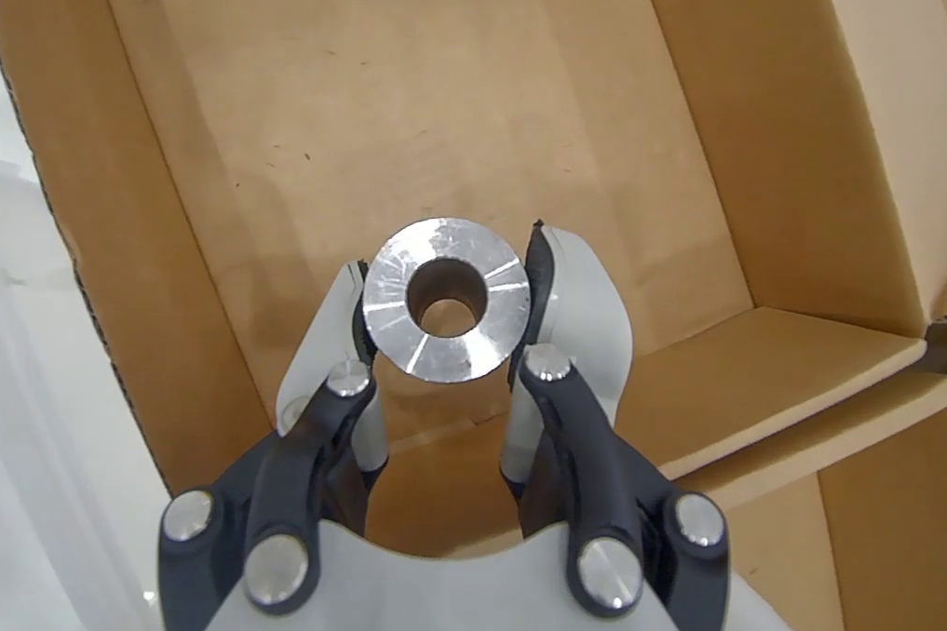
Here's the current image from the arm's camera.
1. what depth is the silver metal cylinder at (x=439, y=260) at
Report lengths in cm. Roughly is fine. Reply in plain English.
The z-distance from the camera to the silver metal cylinder at (x=439, y=260) is 11 centimeters.
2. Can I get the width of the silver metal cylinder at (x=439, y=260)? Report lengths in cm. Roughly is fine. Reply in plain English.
From the image, the width of the silver metal cylinder at (x=439, y=260) is estimated at 4 centimeters.
